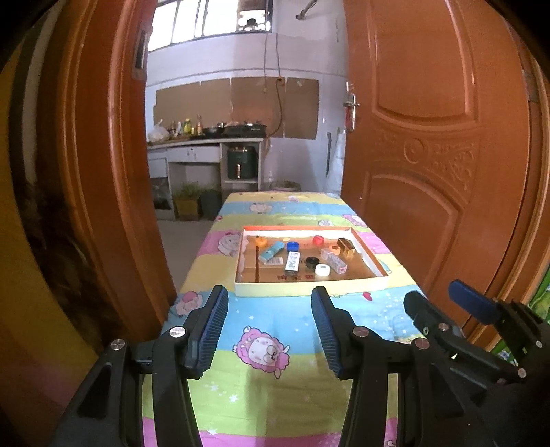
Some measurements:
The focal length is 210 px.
sensor-to-spot at (121, 126) distance (mm) = 181
sensor-to-spot at (125, 226) distance (mm) = 226
sensor-to-spot at (243, 325) distance (mm) = 310
sensor-to-spot at (208, 65) distance (mm) = 1641
